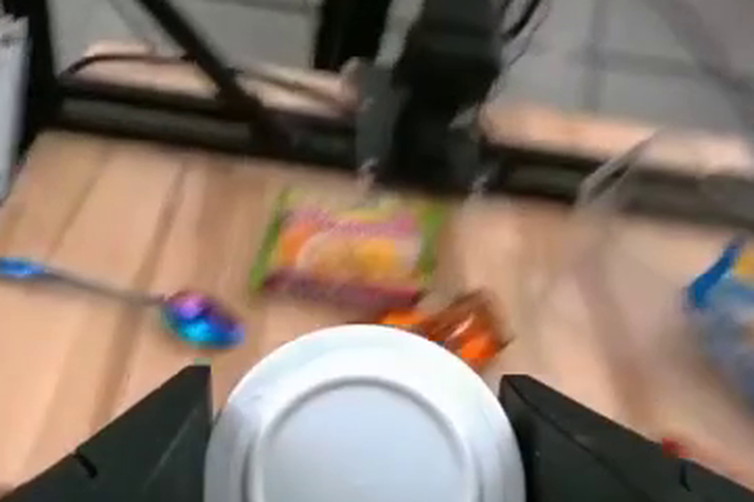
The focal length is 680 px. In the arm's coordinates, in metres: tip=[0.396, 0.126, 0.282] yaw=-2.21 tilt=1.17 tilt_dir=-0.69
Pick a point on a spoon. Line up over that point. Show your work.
Spoon: pixel (203, 325)
Spot straight below the gripper: (360, 400)
Gap right in the image ≈ -0.047 m
Gap up in the image ≈ 0.266 m
Image right, in the arm's axes = (cos(yaw), sin(yaw)) = (cos(-2.21), sin(-2.21)) = (-0.597, -0.803)
Image up, in the arm's axes = (-sin(yaw), cos(yaw)) = (0.803, -0.597)
Move = gap right × image right + gap up × image up = -0.047 × (-0.597, -0.803) + 0.266 × (0.803, -0.597) = (0.242, -0.121) m
Target = tip + move = (0.396, 0.126) + (0.242, -0.121) = (0.638, 0.005) m
Distance to move = √(0.242² + (-0.121)²) = 0.271 m
Lined up to begin with (within 0.02 m)? 0.271 ≥ 0.02, so no
